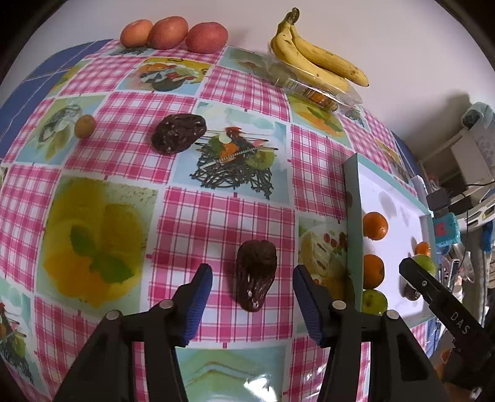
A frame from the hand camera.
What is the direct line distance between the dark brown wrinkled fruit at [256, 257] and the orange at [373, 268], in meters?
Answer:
About 0.13 m.
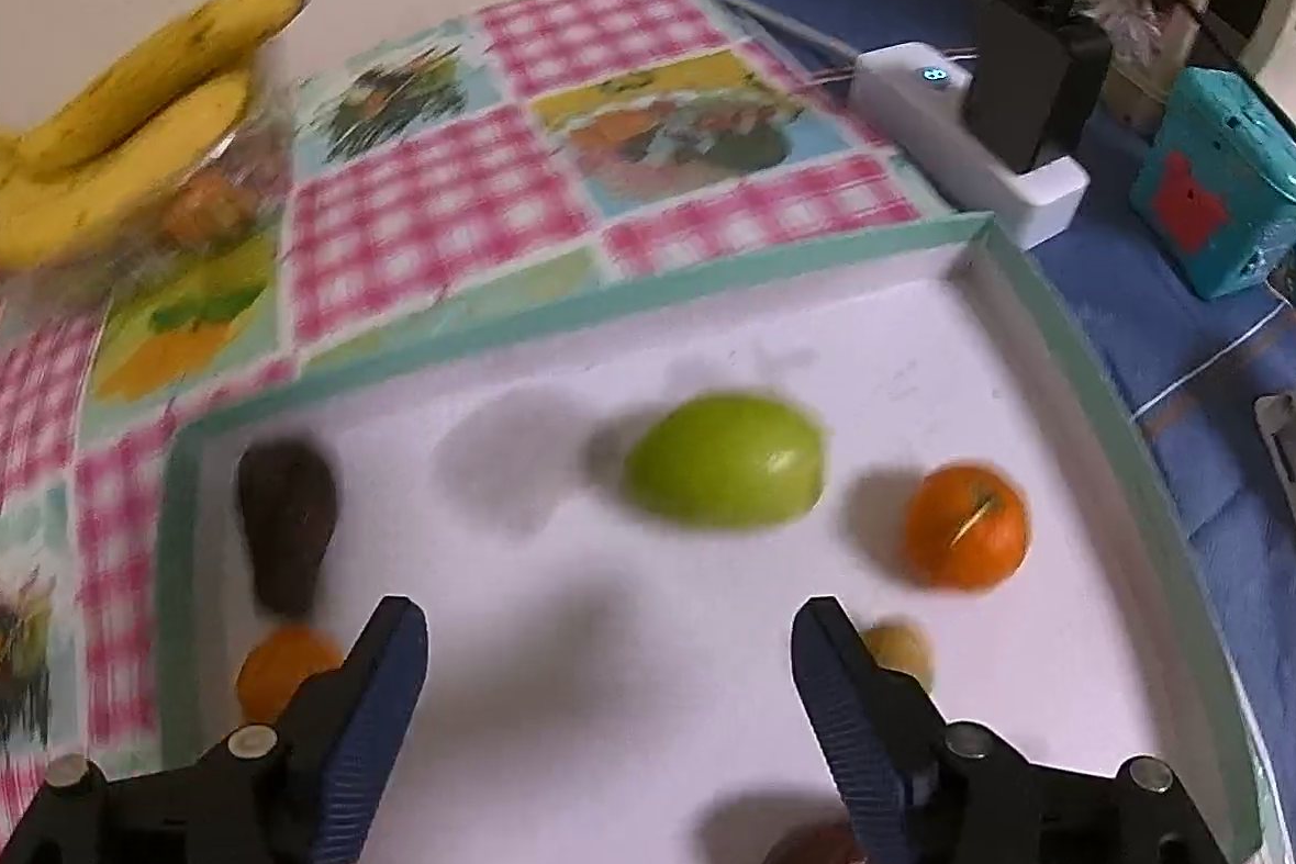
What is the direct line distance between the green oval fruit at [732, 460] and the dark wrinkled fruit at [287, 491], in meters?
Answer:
About 0.12 m.
